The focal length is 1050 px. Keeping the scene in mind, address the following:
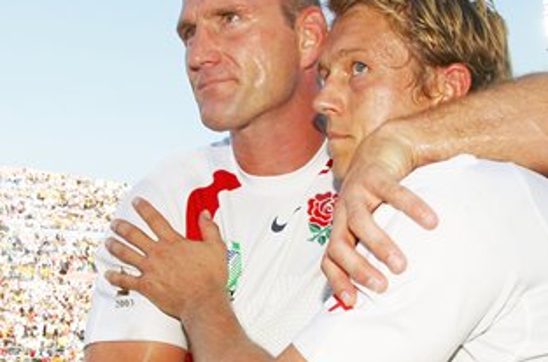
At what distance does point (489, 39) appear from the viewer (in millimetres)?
2354

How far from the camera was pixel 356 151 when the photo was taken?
225cm

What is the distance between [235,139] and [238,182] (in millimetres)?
147

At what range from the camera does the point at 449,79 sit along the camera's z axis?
232 centimetres

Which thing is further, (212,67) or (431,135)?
(212,67)

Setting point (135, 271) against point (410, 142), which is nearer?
point (410, 142)

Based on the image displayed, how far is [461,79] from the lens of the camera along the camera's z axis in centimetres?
232

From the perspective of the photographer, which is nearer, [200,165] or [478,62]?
[478,62]

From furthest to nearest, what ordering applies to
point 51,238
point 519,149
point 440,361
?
point 51,238, point 519,149, point 440,361

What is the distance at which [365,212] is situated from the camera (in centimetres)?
194

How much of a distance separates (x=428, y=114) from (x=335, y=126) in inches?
10.0

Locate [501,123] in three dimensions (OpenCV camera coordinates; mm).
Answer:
(471, -120, 2165)

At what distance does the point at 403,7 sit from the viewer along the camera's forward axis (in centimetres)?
226

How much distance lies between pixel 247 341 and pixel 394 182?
1.57 feet

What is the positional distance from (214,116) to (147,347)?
31.2 inches

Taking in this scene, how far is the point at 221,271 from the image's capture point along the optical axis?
8.54 ft

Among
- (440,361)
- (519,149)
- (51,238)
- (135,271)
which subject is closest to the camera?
(440,361)

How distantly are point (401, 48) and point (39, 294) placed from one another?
178 ft

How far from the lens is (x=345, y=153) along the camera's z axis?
2.33m

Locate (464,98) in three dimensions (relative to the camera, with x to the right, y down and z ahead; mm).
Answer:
(402, -174, 2211)

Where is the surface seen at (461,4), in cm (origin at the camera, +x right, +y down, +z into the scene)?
(41, -39, 231)

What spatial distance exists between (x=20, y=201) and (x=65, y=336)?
52.3 feet

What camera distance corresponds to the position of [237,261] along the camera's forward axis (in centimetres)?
299
